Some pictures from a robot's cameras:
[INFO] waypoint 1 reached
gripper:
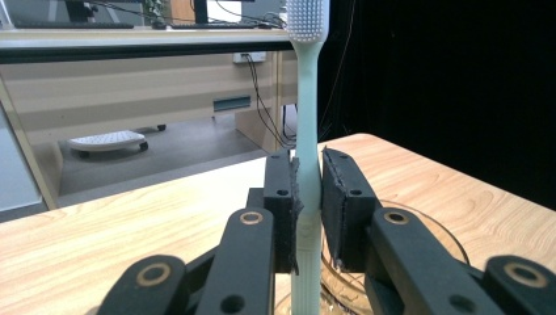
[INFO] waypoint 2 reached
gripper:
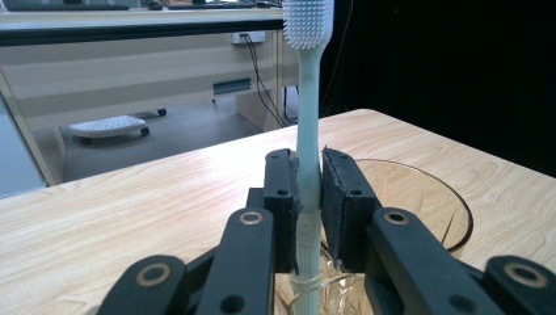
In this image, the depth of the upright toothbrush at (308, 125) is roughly 94 millimetres.
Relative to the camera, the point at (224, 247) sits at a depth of 61 millimetres.
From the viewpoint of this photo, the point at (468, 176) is 340 millimetres away.
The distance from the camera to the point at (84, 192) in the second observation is 317 millimetres.
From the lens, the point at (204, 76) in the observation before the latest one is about 1362 millimetres away.
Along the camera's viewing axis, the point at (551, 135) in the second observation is 842 millimetres out.
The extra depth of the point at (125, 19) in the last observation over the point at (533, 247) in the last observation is 703 millimetres.
